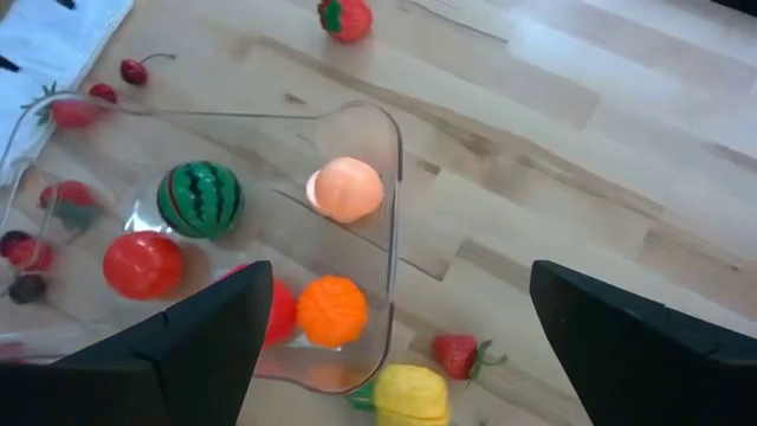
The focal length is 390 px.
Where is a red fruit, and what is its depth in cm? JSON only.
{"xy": [142, 266], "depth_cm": 28.4}
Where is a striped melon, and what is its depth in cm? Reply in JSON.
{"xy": [199, 199], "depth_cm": 28.0}
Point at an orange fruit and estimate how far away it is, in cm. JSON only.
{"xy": [331, 310], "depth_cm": 27.3}
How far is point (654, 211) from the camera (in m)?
0.316
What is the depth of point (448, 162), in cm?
33.8
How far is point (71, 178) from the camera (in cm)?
35.5
